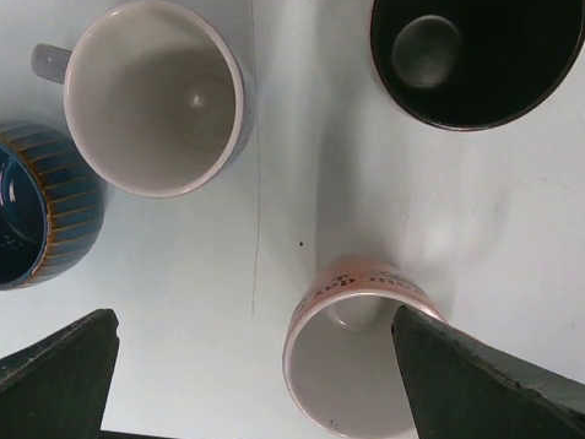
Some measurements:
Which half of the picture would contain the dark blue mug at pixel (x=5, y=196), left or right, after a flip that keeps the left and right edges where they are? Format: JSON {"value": "left"}
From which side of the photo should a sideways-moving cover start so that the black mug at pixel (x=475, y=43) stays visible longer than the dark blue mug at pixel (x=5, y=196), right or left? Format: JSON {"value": "left"}
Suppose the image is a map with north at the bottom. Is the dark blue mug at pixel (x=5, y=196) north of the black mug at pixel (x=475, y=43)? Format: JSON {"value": "yes"}
